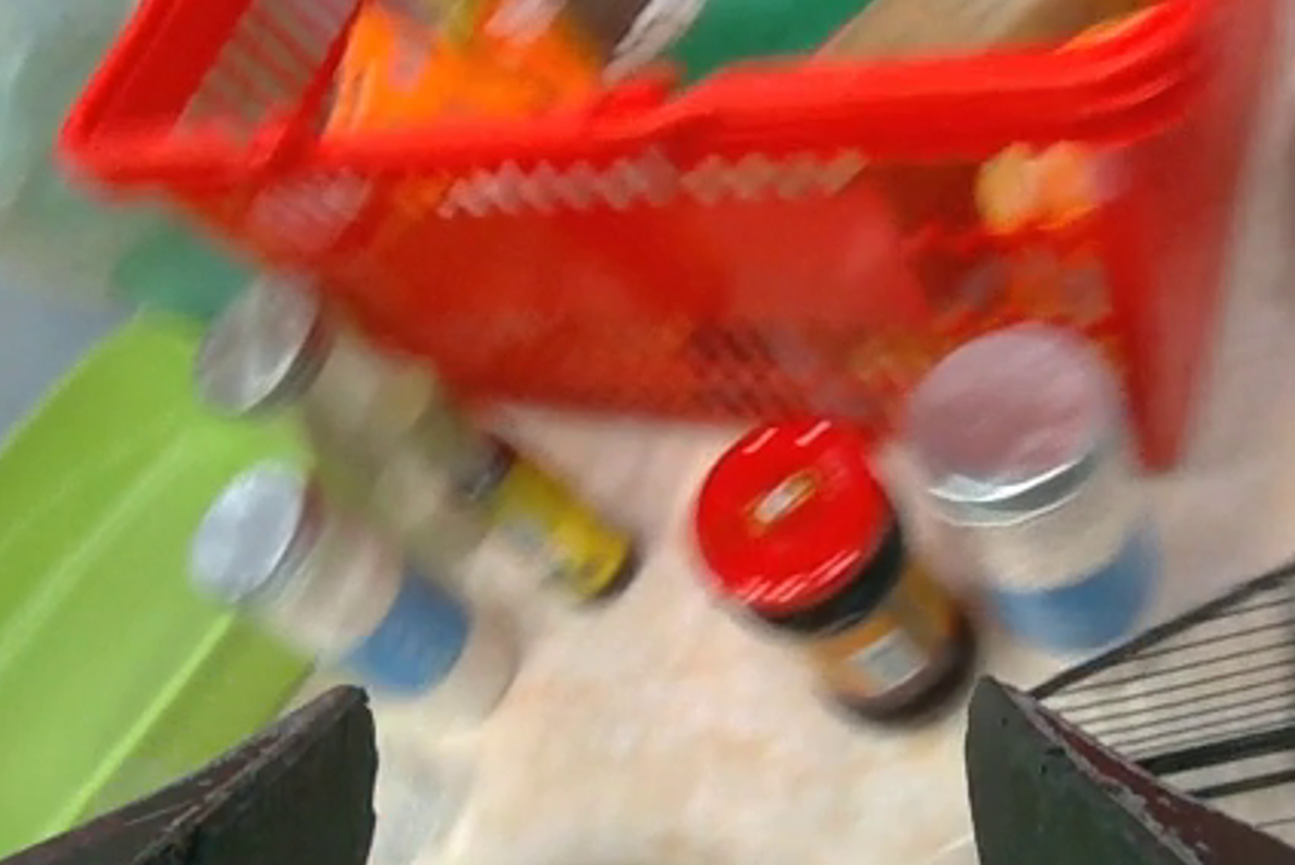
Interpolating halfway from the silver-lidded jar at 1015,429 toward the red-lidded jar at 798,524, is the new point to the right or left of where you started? Left
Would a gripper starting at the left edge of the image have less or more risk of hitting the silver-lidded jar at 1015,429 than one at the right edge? Less
